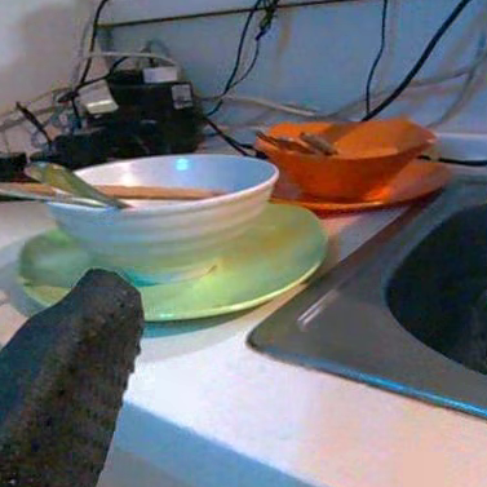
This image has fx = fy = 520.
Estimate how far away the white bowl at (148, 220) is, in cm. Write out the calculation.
Actual size: about 12.3 cm
Edges: (62, 229), (262, 209)
Size in pixels = sqrt((262 - 62)^2 + (229 - 209)^2) = 201 px
Depth = focal length * actual size / size in pixels = 520 * 12.3 / 201 = 31.8 cm
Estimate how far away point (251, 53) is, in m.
0.743
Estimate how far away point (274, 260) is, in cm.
36.1
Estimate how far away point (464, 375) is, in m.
0.246
